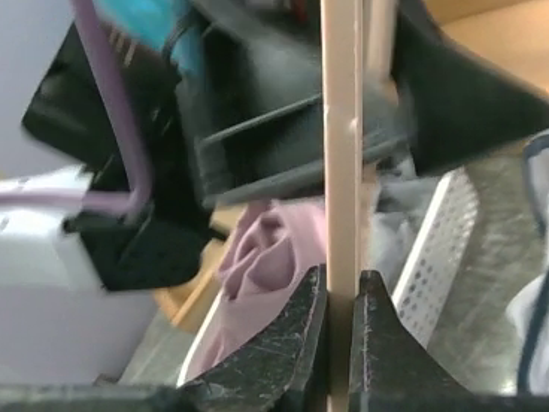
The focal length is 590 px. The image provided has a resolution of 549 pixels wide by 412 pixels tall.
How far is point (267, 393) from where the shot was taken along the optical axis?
0.241ft

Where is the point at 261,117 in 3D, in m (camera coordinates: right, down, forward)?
(-0.004, -0.031, 0.207)

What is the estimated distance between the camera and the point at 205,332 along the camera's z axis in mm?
625

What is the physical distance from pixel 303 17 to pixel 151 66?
0.081 m

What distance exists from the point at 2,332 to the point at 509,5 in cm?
78.6

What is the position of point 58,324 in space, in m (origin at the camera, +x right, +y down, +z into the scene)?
(-0.303, 0.170, 0.889)

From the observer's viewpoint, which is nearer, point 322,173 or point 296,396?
point 296,396

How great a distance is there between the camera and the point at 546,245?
0.442 metres

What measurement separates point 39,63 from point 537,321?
2.421 ft

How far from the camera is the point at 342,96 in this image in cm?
11.0

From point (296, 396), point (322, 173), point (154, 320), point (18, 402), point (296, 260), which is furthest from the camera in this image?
point (154, 320)

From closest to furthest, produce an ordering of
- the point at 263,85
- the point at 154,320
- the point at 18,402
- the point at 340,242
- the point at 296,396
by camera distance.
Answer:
the point at 18,402, the point at 296,396, the point at 340,242, the point at 263,85, the point at 154,320

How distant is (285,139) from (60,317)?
0.777 meters

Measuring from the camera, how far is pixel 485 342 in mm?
465

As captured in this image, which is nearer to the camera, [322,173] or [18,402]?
[18,402]

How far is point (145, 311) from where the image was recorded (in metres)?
0.952

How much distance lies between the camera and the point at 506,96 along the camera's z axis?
216 millimetres

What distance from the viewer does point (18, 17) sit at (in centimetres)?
84.4

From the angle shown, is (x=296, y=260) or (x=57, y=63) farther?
(x=296, y=260)

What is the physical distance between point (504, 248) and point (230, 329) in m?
0.247

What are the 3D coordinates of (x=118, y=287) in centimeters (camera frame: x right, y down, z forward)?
(-9.2, 4.9, 36.9)

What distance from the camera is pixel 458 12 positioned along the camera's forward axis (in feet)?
2.378

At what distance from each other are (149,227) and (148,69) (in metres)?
0.086
